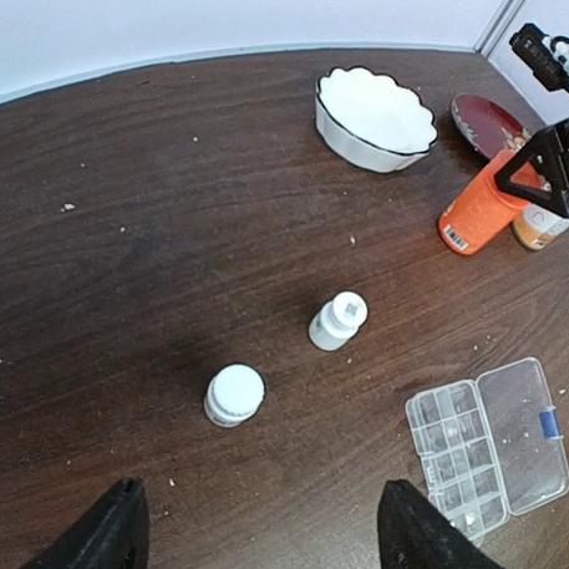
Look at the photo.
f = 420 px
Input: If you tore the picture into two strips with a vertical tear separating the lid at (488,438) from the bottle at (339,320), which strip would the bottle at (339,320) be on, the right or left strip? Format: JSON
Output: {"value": "left"}
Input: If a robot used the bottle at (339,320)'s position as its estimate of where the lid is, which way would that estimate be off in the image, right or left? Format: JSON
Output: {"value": "left"}
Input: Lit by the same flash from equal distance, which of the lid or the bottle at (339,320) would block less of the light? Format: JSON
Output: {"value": "the bottle"}
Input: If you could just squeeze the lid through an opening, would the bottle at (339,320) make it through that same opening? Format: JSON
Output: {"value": "yes"}
